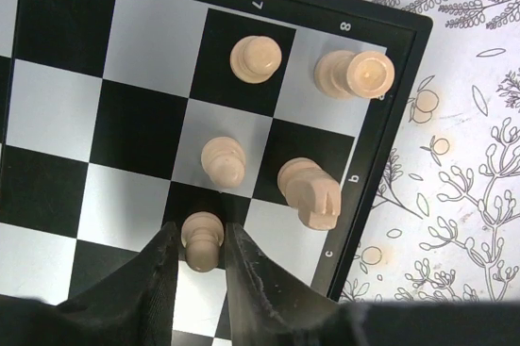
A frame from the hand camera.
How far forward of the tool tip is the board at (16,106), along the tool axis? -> Roughly 34 millimetres ahead of the tips.
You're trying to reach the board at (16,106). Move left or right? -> From what I can see, left.
